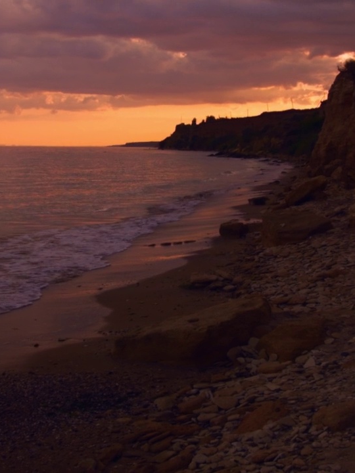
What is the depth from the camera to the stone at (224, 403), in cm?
659.0
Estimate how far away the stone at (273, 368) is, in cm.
719.5
